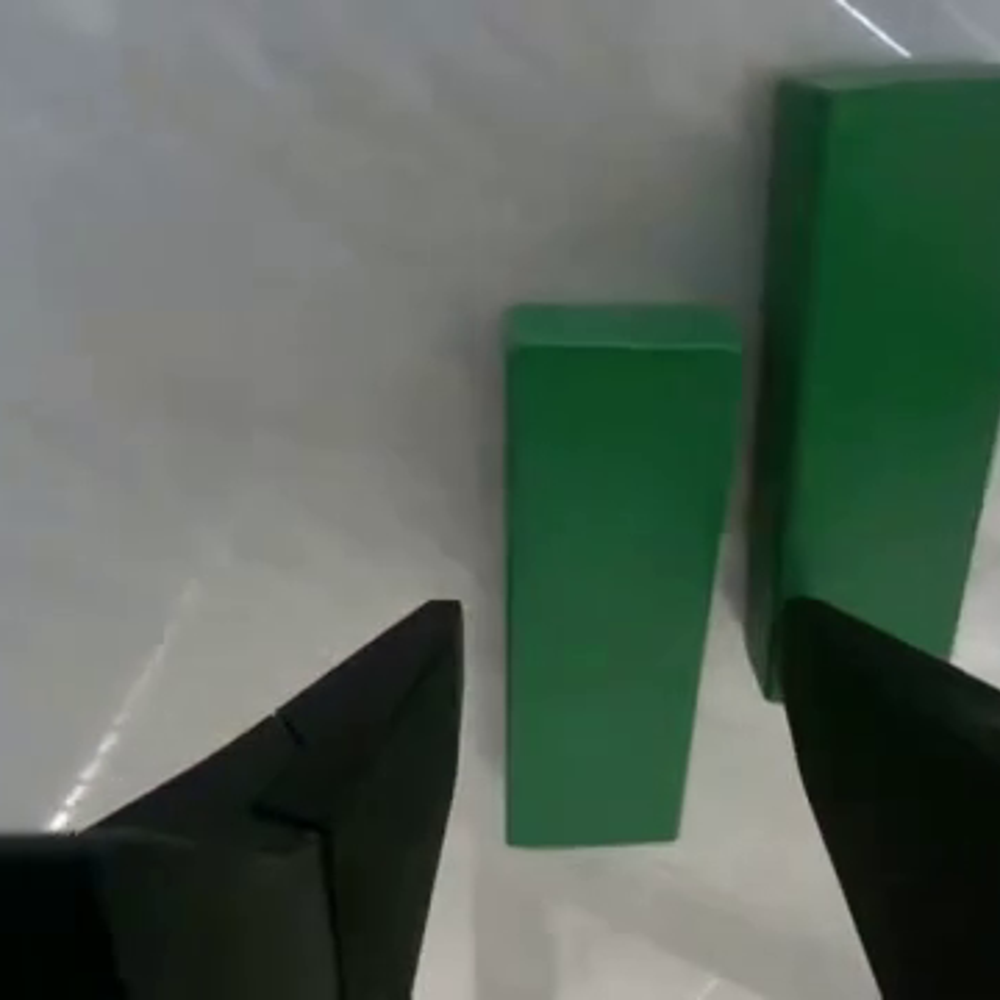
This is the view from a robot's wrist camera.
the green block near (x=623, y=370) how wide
Approximately 2.5 cm.
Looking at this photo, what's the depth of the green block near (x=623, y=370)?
Approximately 9.8 cm.
